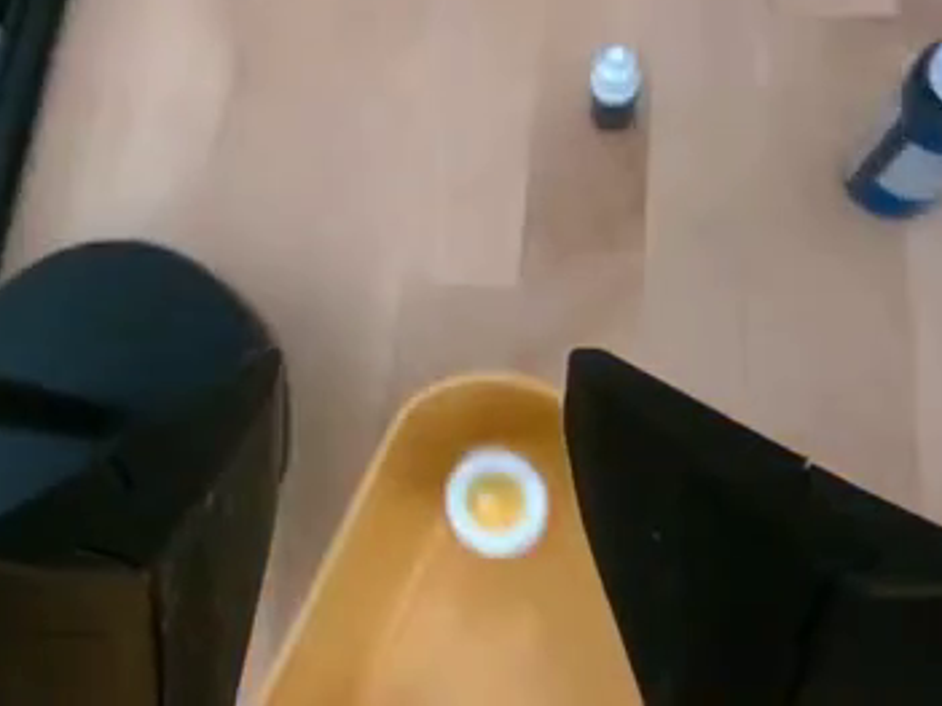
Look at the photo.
Q1. vertical offset of the yellow-topped bottle from the tool axis in the end effector's frame (centimetres)? Leave out the unit. Use signs: + is up.
A1. -8.9

Q2. Horizontal alignment with the yellow-topped bottle requires moving which way, left or right?
A2. right

Q3. How far forward along the gripper's axis does the yellow-topped bottle sit relative to the gripper's fingertips (centimetres)? Leave out the unit.
A3. 9.5

